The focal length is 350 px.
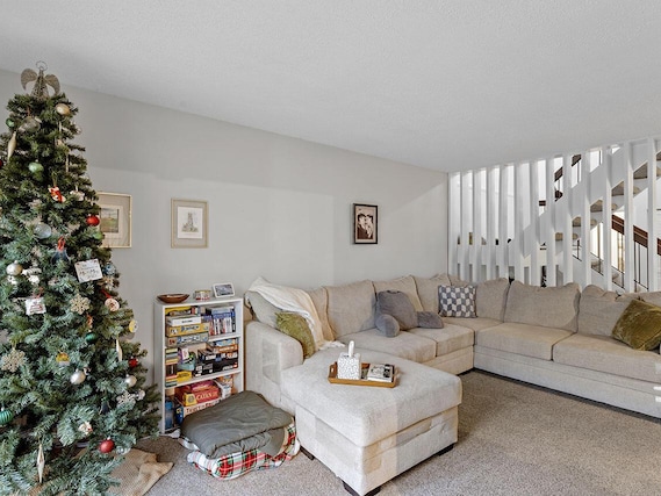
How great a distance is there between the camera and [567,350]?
3193 millimetres

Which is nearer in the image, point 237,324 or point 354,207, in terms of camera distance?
point 237,324

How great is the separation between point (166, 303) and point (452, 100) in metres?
2.61

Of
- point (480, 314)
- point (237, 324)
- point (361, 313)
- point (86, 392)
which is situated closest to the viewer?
point (86, 392)

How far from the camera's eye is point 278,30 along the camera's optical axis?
1.77m

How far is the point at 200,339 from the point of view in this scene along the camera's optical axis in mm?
2604

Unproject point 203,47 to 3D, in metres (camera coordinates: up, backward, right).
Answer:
(1.10, -1.89, -0.70)

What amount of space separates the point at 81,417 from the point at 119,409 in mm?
173

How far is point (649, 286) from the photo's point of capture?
367 cm

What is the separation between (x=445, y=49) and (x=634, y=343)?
286 cm

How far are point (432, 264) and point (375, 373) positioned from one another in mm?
3202

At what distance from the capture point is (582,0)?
1.60 m

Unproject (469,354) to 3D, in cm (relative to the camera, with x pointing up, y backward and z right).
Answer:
(-114, -377, 147)

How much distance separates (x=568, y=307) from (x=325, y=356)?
2.78 m

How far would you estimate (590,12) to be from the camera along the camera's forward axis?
168 centimetres

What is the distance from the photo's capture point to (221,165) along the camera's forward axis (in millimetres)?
3051

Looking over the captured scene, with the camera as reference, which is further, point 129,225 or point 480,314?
point 480,314

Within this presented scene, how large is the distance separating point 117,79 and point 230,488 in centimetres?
261

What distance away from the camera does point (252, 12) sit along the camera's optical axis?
1.62m

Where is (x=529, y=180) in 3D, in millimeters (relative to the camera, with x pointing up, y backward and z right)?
(850, -4512, 2504)

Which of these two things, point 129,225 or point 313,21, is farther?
point 129,225

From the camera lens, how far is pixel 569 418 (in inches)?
110

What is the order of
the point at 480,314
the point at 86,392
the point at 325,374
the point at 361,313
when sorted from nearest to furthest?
the point at 86,392 → the point at 325,374 → the point at 361,313 → the point at 480,314
